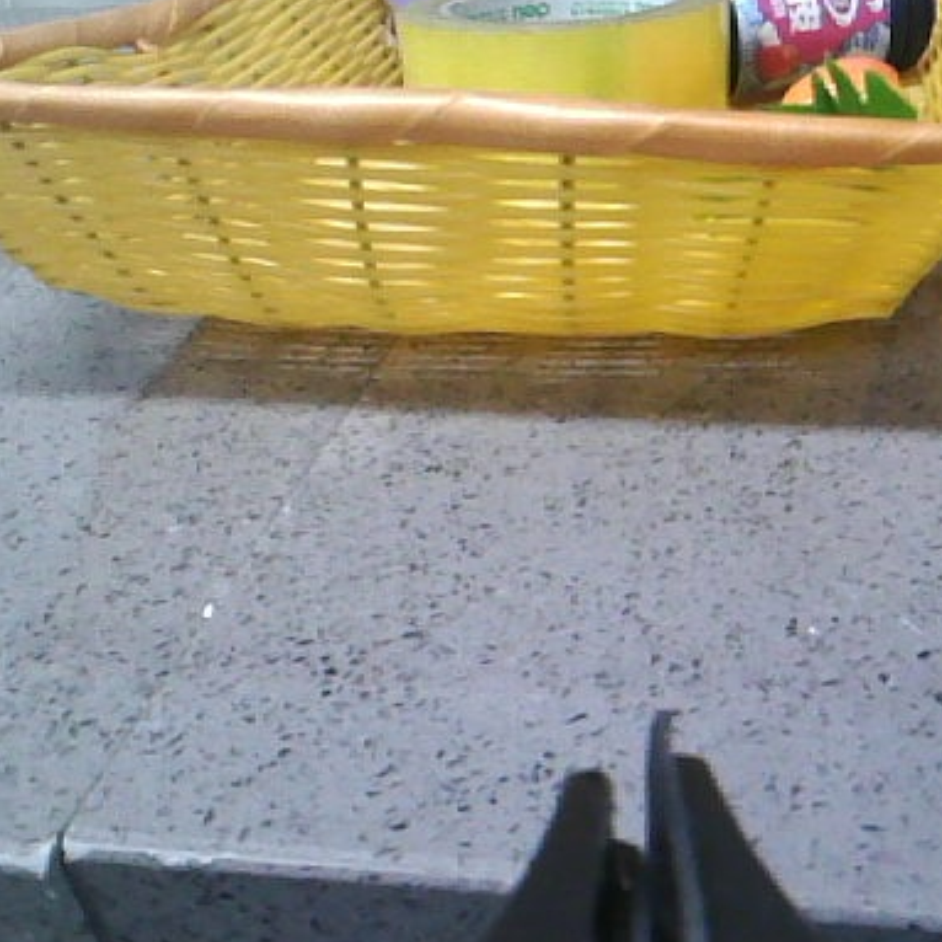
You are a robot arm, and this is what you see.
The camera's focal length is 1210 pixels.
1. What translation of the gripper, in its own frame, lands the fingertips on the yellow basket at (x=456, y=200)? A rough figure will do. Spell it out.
Left: four centimetres, then up: four centimetres, then forward: eighteen centimetres
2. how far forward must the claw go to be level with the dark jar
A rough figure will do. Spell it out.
Thirty-nine centimetres
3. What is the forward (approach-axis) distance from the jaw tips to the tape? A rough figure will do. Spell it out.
Twenty-nine centimetres
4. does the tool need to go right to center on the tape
No
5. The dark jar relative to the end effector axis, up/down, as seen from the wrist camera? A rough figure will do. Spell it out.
Up: nine centimetres
